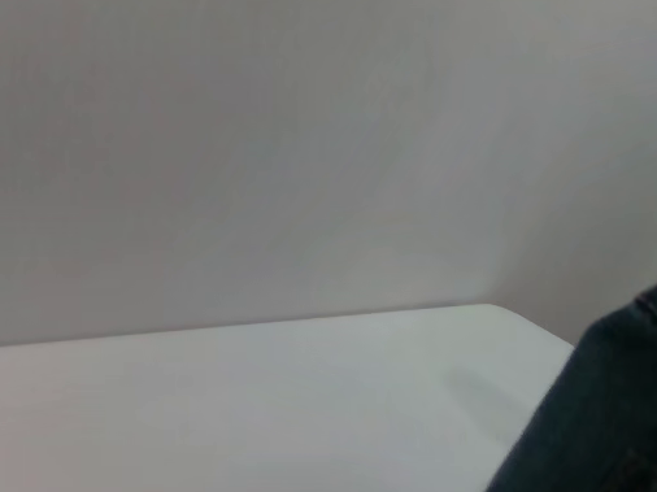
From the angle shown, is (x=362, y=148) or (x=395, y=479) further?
(x=362, y=148)

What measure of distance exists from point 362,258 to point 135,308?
0.555ft

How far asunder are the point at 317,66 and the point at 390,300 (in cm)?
20.8

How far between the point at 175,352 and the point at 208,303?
5.7cm

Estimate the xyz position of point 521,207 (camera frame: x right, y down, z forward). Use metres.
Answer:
(0.152, -0.031, 0.626)

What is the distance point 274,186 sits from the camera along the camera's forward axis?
430mm

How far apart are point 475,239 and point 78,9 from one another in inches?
14.55

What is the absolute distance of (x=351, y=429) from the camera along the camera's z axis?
370 mm

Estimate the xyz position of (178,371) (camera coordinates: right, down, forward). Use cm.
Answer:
(-6.9, 5.8, 36.5)

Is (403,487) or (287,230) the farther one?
(287,230)

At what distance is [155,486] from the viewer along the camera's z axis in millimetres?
282

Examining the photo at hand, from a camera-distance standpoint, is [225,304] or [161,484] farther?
[225,304]

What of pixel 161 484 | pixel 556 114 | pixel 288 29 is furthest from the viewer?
pixel 556 114

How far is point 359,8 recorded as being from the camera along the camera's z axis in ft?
1.34

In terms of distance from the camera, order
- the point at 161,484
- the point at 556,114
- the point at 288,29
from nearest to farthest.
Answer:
1. the point at 161,484
2. the point at 288,29
3. the point at 556,114

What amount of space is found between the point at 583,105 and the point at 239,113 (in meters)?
0.34

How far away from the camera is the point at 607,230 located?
0.76 metres

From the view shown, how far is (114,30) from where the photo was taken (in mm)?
323

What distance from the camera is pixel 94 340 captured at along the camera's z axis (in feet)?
1.20

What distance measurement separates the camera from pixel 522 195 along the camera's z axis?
2.029ft

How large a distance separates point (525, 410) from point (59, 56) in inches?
12.49

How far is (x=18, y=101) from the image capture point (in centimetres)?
30.9

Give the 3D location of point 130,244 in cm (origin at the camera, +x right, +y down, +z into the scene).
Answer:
(-9.5, -0.1, 38.0)
